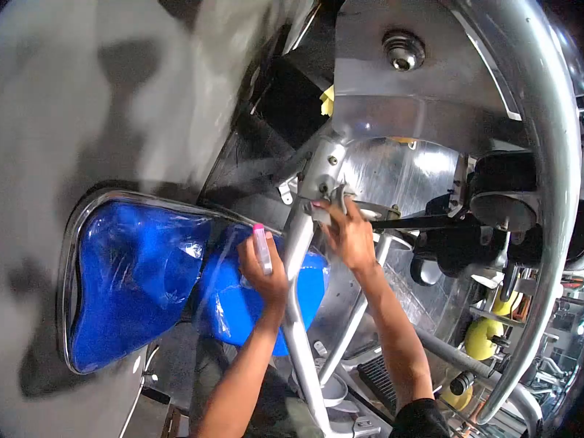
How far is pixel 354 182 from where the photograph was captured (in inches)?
48.06

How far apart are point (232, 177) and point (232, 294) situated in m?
0.594

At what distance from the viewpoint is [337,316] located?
1180 millimetres

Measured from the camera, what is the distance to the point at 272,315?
1.142 ft

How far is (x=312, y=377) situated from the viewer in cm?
45.0

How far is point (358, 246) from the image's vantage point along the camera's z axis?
0.374 meters

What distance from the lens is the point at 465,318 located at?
64.19 inches

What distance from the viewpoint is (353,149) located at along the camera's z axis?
1.199 metres

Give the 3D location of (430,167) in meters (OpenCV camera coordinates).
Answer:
(1.022, -0.380, 1.381)

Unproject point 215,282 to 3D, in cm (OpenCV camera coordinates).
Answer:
(-21.9, 18.3, 60.4)

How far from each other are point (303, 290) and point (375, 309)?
12.95 inches

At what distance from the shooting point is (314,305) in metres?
0.672

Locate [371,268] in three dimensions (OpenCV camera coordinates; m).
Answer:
(0.140, 0.085, 0.368)

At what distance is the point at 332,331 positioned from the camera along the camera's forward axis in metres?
1.164

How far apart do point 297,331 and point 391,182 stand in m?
1.152
